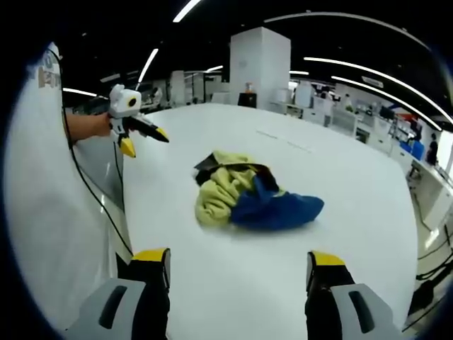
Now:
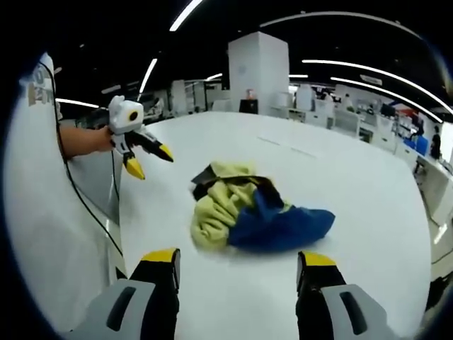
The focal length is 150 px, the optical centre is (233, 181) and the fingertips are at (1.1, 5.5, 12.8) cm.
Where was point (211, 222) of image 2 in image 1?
[214, 202]
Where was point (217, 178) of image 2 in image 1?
[220, 164]
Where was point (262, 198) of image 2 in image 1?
[261, 184]
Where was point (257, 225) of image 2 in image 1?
[256, 206]
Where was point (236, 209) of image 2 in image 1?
[237, 192]
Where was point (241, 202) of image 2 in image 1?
[242, 186]
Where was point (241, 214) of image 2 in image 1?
[242, 196]
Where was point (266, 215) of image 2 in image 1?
[264, 198]
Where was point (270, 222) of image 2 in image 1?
[267, 204]
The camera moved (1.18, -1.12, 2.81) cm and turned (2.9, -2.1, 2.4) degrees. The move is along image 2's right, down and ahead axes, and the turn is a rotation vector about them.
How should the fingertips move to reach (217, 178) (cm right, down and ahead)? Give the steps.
Same point in image 1: (220, 164)
Lens distortion: small
With the camera's turn undone = (220, 164) rotated by (-2.9, 2.1, -2.4) degrees = (225, 172)
Parallax in x = 225 − 217 = 8 px, too small to triangulate
Depth by eye ≈ 26.6 cm
Right of the camera = (x − centre x) × depth ÷ focal length = (217 − 233) × 26.6 ÷ 150 = -2.8 cm
Down from the camera = (y − centre y) × depth ÷ focal length = (178 − 181) × 26.6 ÷ 150 = -0.5 cm
From the fingertips = (right, down, depth) − fingertips = (-2.8, -0.5, 26.6) − (1.1, 5.5, 12.8) = (-3.9, -6.0, 13.8) cm
Between the fingers? no
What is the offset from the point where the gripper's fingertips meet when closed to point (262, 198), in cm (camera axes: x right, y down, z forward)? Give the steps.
Same point in image 1: (261, 184)
Lens distortion: small
With the camera's turn undone = (261, 184) rotated by (-2.9, 2.1, -2.4) degrees = (267, 190)
Parallax in y = 190 − 198 = -8 px, too small to triangulate
Depth by eye ≈ 19.9 cm
Right of the camera ≈ 3.9 cm
Down from the camera ≈ 2.4 cm
From the fingertips = (right, down, depth) − fingertips = (3.9, 2.4, 19.9) − (1.1, 5.5, 12.8) = (2.8, -3.1, 7.1) cm
Between the fingers? no
